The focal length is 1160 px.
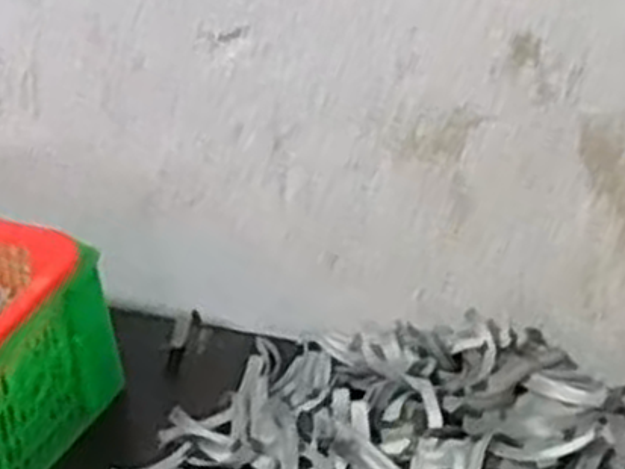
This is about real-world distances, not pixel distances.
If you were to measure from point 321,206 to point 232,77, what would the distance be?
0.09 m

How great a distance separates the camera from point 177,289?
2.503 ft

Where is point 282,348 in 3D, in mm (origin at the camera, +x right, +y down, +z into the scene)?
(-20, 73, 732)

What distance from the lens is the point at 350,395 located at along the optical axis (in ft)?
2.18

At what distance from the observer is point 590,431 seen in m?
0.60

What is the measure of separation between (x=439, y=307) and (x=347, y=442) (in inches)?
4.41

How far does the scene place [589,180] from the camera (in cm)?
62.5

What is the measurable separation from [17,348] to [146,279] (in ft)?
0.51

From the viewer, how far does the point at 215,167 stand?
0.71 meters

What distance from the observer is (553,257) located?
0.66 meters

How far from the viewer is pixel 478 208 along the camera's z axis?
25.91 inches

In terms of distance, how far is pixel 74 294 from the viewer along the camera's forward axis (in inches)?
25.83

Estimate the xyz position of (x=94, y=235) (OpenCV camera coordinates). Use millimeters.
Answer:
(-145, 1, 765)

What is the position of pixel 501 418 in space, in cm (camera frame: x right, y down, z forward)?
(9.9, 9.7, 61.5)

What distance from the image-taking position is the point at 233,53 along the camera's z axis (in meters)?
0.67

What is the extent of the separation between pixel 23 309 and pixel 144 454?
11.5cm

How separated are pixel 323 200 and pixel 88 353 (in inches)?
6.58
